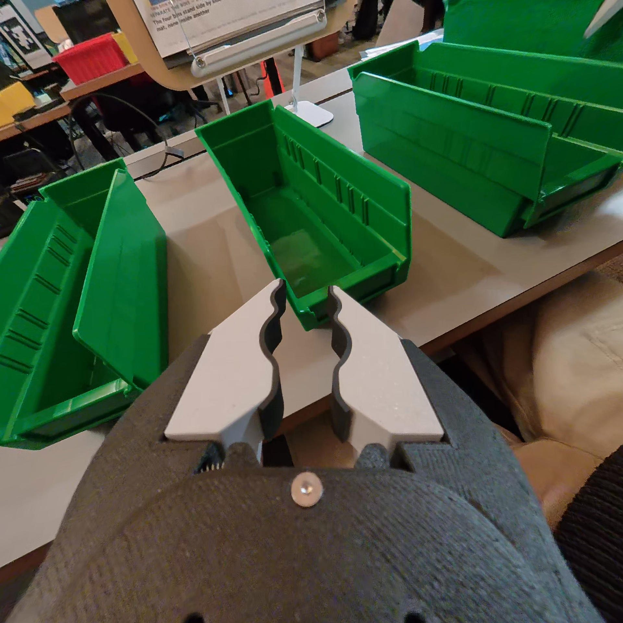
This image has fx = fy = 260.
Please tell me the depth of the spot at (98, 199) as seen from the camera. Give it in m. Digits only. 0.335
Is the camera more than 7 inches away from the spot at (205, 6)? yep
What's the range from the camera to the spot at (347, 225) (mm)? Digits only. 268
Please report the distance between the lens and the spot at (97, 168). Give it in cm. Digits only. 31.6
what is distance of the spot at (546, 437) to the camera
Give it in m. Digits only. 0.236
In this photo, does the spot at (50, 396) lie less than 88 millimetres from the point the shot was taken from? nope
